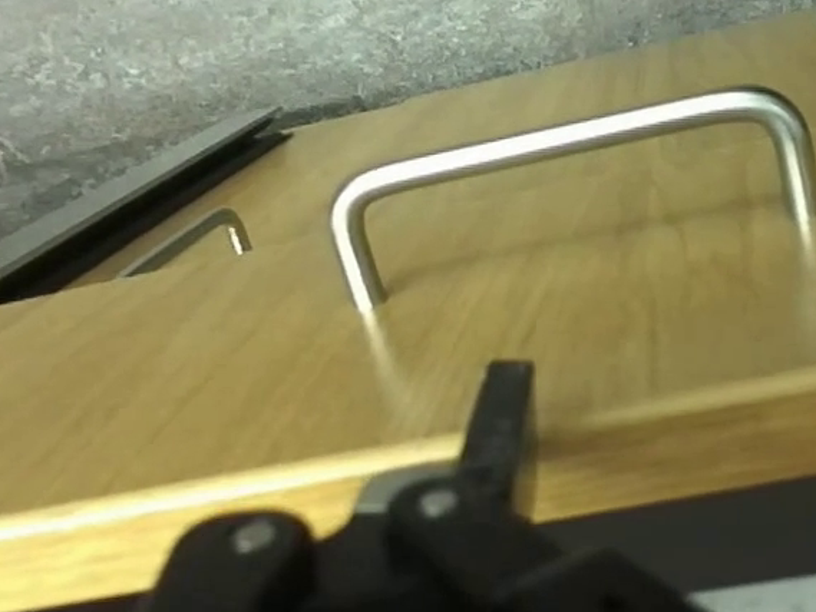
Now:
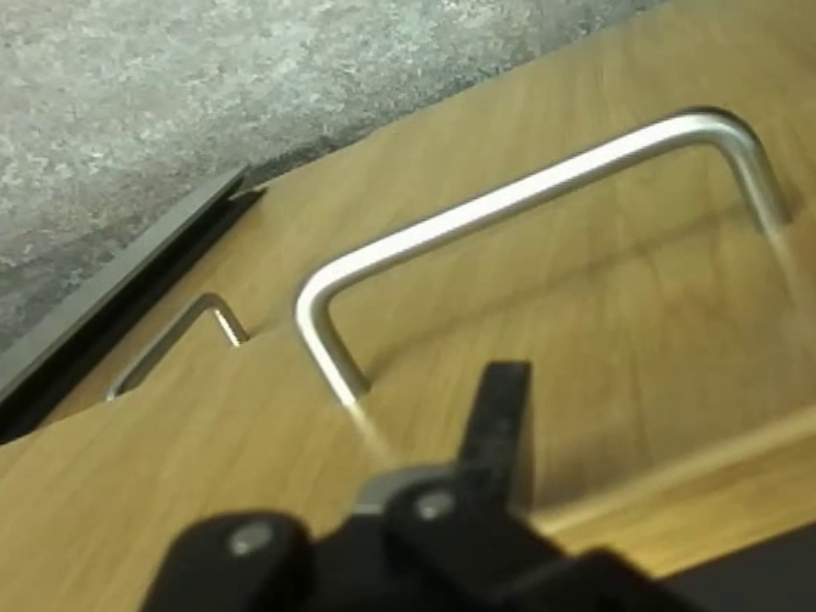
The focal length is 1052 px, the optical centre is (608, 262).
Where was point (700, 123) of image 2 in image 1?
[754, 101]
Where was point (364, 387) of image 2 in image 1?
[382, 297]
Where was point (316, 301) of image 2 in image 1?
[354, 204]
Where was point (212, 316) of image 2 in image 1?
[226, 232]
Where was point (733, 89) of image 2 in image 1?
hidden
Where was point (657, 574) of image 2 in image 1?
[644, 500]
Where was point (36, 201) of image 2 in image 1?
[64, 105]
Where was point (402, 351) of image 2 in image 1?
[422, 274]
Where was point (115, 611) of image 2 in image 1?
[110, 450]
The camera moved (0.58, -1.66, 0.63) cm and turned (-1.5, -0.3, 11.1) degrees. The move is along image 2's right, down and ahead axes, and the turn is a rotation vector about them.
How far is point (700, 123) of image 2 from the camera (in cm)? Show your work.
In image 1: (754, 101)
Lens distortion: small
Without the rotation = (754, 101) rotated by (1.5, 0.3, -11.1) degrees = (724, 47)
Parallax in y = 47 − 123 = -76 px
Pixels from centre = 47 − 262 = -215 px
Depth = (focal length × move down − pixels from centre × move ahead) / parallax = (1052 × (-1.66) − (-215) × 0.63) / (-76) = (-1746.32 − (-135.45)) / (-76) = -1610.87 / (-76) = 21.2 cm
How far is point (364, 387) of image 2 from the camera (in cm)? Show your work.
In image 1: (382, 297)
Lens distortion: small
Without the rotation = (382, 297) rotated by (1.5, 0.3, -11.1) degrees = (396, 312)
Parallax in y = 312 − 387 = -75 px
Pixels from centre = 312 − 262 = 50 px
Depth = (focal length × move down − pixels from centre × move ahead) / parallax = (1052 × (-1.66) − 50 × 0.63) / (-75) = (-1746.32 − 31.5) / (-75) = -1777.82 / (-75) = 23.7 cm
